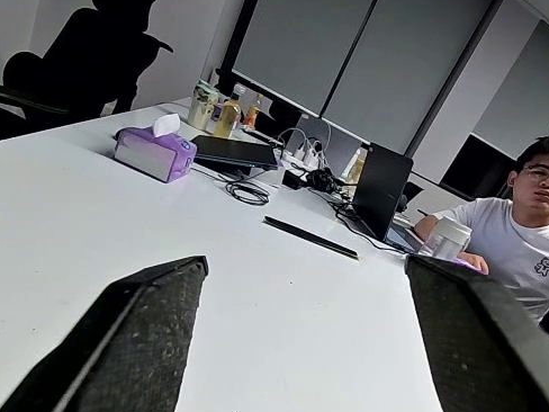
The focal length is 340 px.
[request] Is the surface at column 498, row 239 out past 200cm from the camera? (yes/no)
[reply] no
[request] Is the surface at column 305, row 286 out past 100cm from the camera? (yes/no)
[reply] no
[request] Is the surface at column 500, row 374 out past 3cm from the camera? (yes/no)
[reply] yes
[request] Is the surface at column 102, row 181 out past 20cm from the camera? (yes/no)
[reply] yes
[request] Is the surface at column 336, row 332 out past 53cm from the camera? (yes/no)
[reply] no
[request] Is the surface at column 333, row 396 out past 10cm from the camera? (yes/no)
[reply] yes
